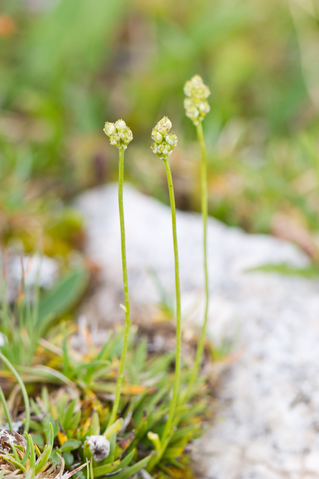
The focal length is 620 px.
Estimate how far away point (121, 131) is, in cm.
13.4
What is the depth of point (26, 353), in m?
0.186
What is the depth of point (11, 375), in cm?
17.9
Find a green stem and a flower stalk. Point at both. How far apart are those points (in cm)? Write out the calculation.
Green stem: at (177, 312), depth ≈ 14.9 cm
Flower stalk: at (164, 154), depth ≈ 13.6 cm
Difference in the image plane ≈ 3.6 cm
Depth difference = 14.9 − 13.6 = 1.3 cm
Distance = √(difference in the image plane² + depth difference²) = √(3.6² + 1.3²) = 3.8 cm
